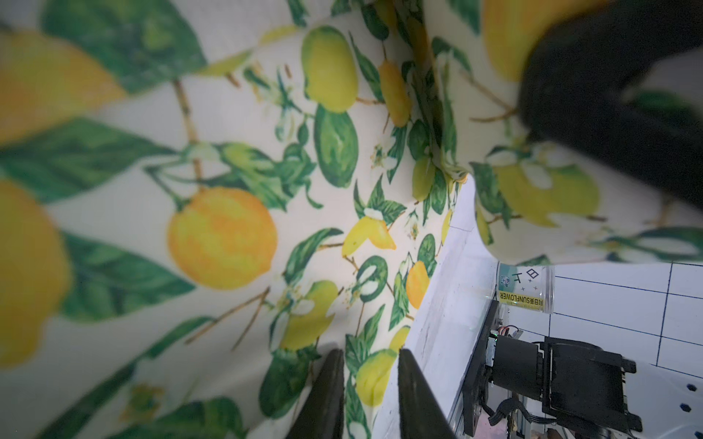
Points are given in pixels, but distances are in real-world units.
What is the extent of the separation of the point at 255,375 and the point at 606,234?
109 mm

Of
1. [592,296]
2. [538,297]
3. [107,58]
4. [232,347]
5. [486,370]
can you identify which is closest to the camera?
[107,58]

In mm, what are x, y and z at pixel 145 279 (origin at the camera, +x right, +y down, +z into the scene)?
(-43, 11, 49)

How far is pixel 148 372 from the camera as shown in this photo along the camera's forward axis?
0.170ft

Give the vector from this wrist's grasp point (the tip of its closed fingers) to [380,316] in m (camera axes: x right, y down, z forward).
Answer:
(0.009, -0.009, 0.021)

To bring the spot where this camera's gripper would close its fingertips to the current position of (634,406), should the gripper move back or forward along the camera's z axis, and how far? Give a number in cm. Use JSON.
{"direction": "forward", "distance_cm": 15.3}

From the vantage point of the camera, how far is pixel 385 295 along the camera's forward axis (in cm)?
11.7

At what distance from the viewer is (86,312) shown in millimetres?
43

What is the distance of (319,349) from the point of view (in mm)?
87

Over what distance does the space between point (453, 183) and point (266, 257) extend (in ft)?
0.439

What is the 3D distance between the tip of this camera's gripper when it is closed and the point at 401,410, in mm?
20

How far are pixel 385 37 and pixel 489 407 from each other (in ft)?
1.275

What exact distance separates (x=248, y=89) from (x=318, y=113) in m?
0.021

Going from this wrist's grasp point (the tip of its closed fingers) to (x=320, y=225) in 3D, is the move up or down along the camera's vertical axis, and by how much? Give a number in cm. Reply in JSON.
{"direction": "up", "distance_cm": 4.9}

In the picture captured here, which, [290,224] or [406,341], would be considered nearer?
[290,224]

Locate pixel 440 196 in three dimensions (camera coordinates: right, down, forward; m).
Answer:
(0.047, -0.014, 0.149)

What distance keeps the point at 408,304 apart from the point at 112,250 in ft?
0.401

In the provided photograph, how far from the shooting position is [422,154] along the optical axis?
12.4 cm

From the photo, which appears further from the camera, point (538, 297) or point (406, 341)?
point (538, 297)

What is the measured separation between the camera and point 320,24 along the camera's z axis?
67 mm

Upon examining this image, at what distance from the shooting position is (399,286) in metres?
0.126

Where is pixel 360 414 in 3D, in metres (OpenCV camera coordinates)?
(-0.002, 0.079, 0.107)

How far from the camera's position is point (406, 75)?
0.103 metres

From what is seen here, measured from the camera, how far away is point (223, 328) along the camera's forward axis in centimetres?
6.0

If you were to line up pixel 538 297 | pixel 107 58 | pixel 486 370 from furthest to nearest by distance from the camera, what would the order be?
pixel 538 297 → pixel 486 370 → pixel 107 58

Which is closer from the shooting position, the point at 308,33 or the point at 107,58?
the point at 107,58

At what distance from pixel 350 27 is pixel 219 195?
6.2cm
